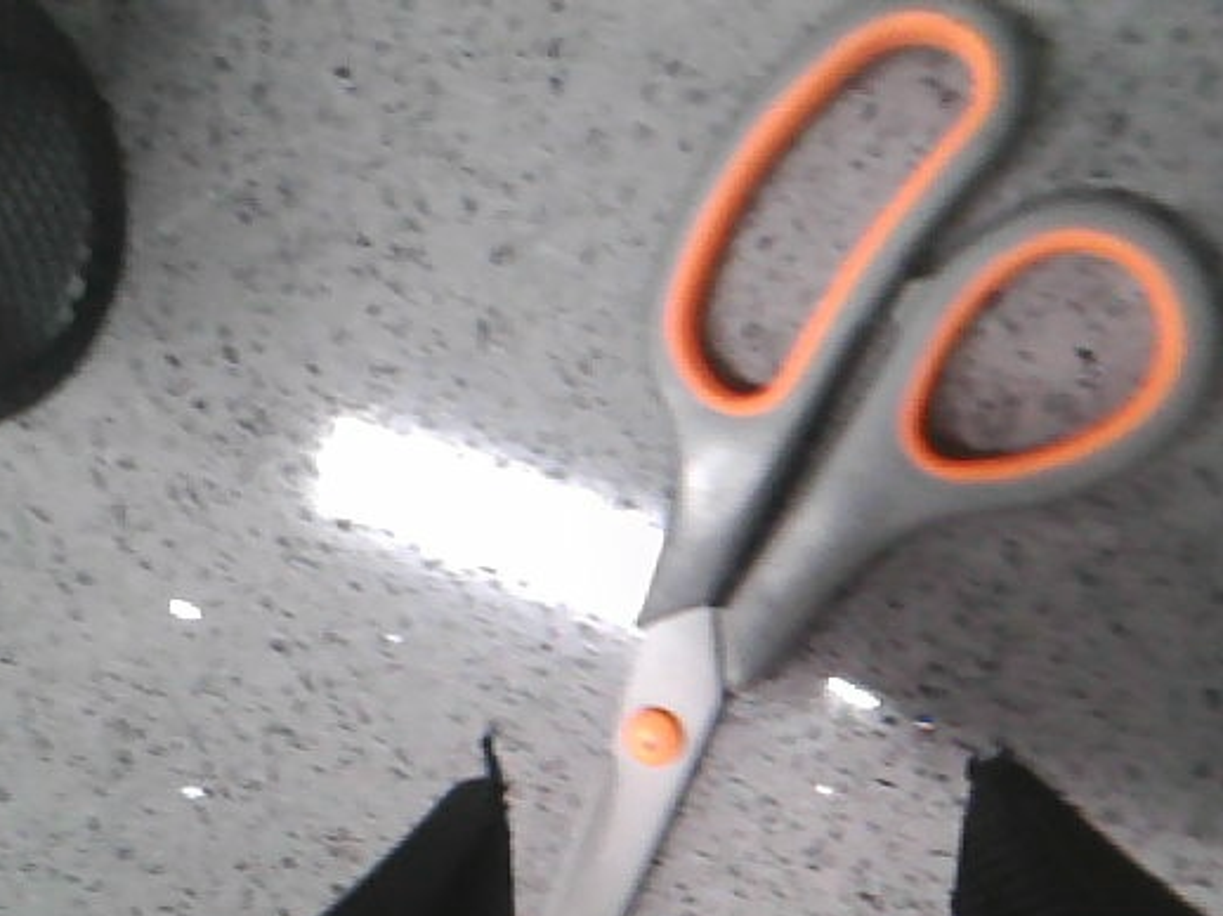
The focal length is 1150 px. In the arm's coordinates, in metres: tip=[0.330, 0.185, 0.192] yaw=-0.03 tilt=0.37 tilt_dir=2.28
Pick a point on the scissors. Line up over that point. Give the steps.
Scissors: at (785, 508)
Spot straight below the gripper: (858, 691)
Gap right in the image ≈ -0.010 m
Gap up in the image ≈ 0.031 m
Image right, in the arm's axes = (cos(yaw), sin(yaw)) = (cos(-0.03), sin(-0.03)) = (1.000, -0.030)
Image up, in the arm's axes = (-sin(yaw), cos(yaw)) = (0.030, 1.000)
Move = gap right · image right + gap up · image up = -0.010 · (1.000, -0.030) + 0.031 · (0.030, 1.000) = (-0.009, 0.031) m
Goal = tip + move = (0.330, 0.185) + (-0.009, 0.031) = (0.321, 0.216) m
Distance to move = √((-0.009)² + 0.031²) = 0.032 m
Lined up already (within 0.02 m)? 0.032 ≥ 0.02, so no
